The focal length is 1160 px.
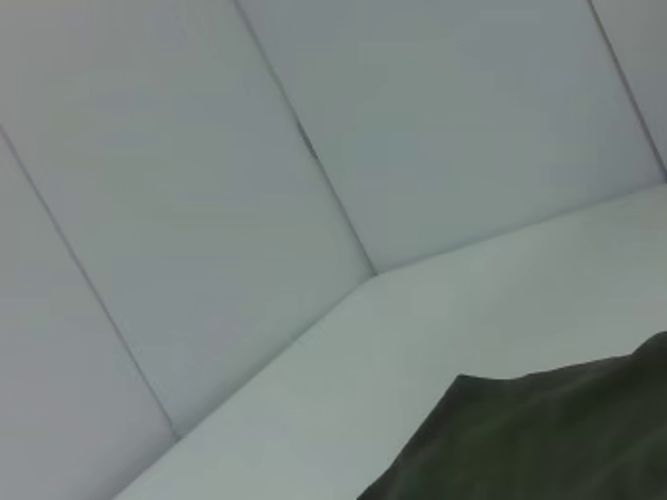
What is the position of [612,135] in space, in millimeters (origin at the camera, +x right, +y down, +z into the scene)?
(283, -116, 1195)

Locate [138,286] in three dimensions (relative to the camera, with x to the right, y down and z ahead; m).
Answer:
(-0.206, 0.039, 1.222)

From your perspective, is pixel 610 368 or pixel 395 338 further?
pixel 395 338

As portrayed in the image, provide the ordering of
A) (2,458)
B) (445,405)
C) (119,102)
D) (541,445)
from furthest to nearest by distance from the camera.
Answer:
(119,102) → (2,458) → (445,405) → (541,445)

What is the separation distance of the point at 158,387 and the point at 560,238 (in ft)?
1.459

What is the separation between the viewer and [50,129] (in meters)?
1.178

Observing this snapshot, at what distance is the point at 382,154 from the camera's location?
136.9cm

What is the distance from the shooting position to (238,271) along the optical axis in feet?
4.335

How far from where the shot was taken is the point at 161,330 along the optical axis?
123.2 cm

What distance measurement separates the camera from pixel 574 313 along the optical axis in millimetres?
940

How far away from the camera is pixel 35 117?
1168mm

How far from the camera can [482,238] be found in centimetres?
134.3

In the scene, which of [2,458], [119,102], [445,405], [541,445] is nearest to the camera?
[541,445]

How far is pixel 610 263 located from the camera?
40.23 inches

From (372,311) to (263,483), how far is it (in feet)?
1.293

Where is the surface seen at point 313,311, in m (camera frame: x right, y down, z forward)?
(-0.024, 0.074, 1.391)

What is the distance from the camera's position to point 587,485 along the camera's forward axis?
2.092 feet

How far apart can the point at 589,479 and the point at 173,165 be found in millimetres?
747

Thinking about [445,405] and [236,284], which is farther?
[236,284]

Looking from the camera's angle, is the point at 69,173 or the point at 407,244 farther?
the point at 407,244

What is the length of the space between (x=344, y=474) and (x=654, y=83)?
0.532m

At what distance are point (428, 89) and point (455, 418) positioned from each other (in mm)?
555

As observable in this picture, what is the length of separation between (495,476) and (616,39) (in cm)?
58.5
